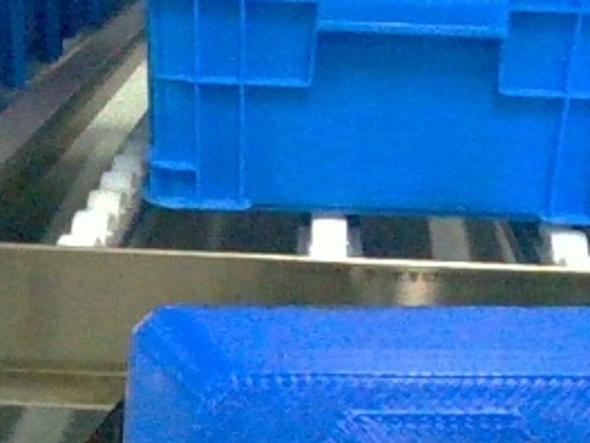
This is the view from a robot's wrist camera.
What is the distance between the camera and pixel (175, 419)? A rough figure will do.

roughly 66 mm

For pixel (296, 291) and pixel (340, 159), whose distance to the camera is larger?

pixel (340, 159)

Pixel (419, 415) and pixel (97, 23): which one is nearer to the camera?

pixel (419, 415)

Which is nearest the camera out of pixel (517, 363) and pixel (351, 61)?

pixel (517, 363)

